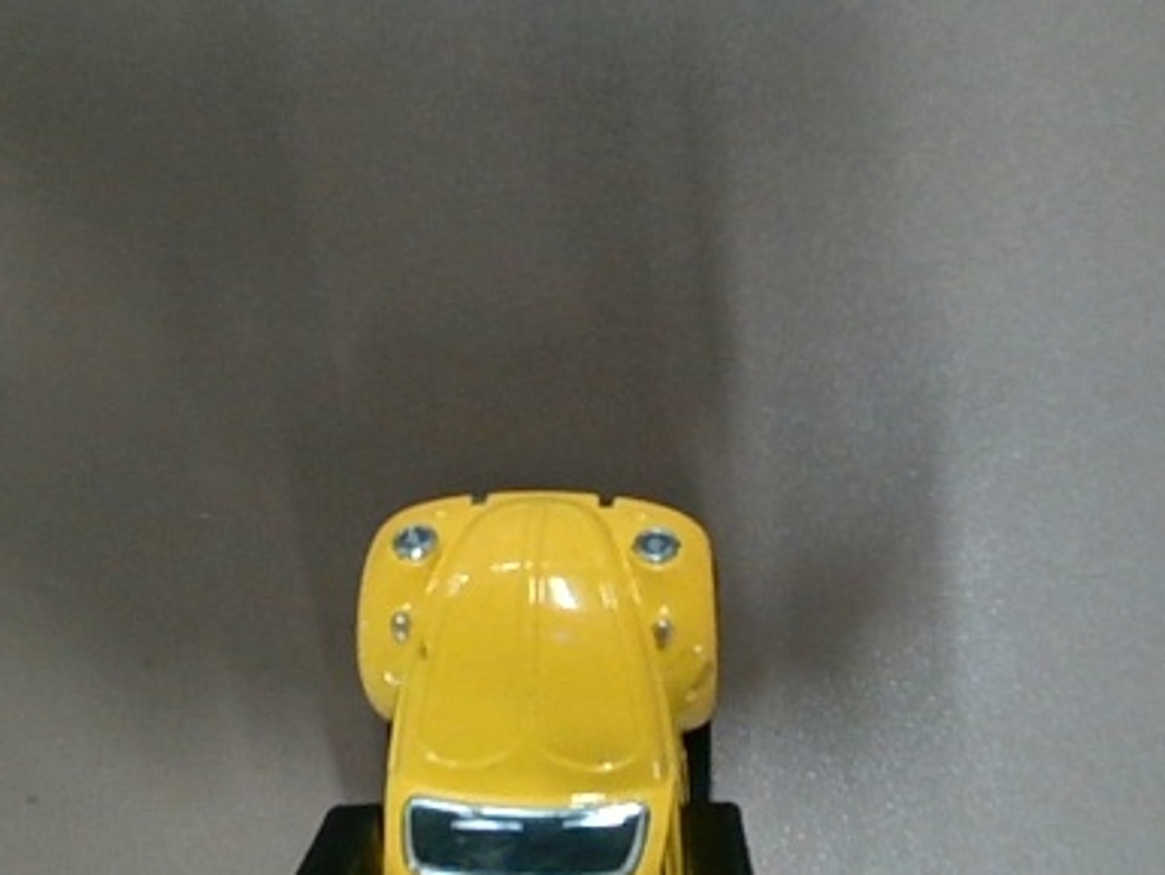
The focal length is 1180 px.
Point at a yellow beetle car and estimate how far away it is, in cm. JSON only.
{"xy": [534, 625], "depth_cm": 13.8}
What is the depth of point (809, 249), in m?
0.160
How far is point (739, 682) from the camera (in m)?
0.170
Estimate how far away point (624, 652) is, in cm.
13.8
